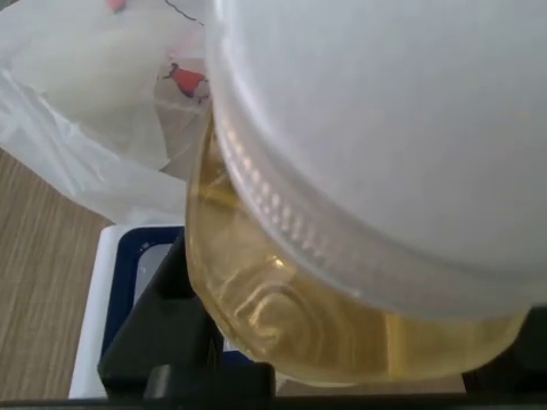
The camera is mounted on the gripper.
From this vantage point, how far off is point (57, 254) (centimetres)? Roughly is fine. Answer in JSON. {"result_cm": 27}
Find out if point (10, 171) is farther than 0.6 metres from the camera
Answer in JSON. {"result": false}
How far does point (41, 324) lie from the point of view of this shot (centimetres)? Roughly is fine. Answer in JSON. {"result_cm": 24}
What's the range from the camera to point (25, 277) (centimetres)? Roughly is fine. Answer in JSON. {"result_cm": 26}
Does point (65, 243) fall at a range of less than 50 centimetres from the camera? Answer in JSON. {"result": true}
